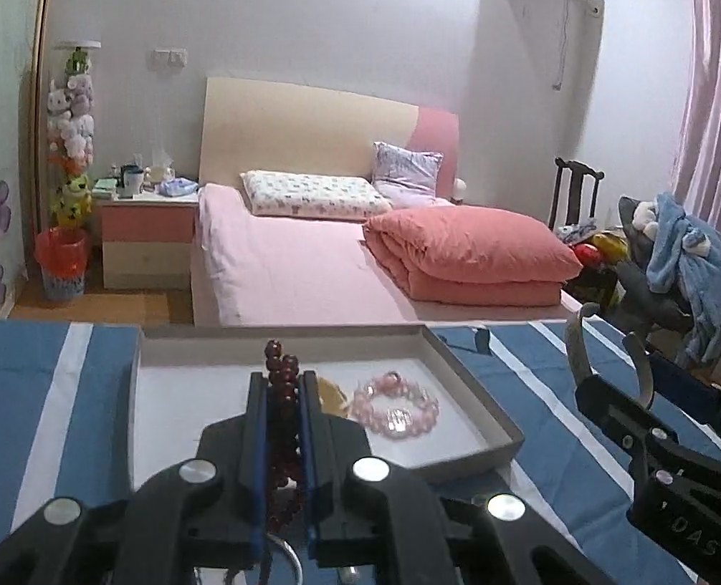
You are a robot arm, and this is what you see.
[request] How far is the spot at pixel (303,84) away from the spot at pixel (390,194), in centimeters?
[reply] I get 73.8 centimeters.
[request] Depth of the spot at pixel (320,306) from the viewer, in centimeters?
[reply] Roughly 124.6 centimeters from the viewpoint.
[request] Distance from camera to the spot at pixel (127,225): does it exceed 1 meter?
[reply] Yes.
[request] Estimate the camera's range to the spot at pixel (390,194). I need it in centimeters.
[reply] The spot at pixel (390,194) sits about 222.7 centimeters away.
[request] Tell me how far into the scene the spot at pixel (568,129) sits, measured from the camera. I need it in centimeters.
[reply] 294.9 centimeters from the camera.
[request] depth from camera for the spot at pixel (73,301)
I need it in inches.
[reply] Approximately 66.6 inches.
